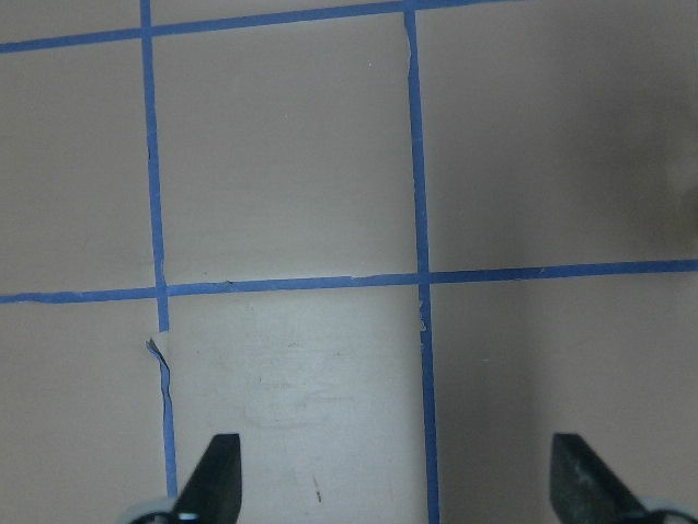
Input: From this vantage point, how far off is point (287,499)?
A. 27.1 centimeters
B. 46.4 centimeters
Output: B
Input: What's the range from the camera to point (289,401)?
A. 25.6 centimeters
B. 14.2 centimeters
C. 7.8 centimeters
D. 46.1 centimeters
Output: D
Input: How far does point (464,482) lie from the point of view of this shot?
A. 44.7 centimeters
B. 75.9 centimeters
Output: A
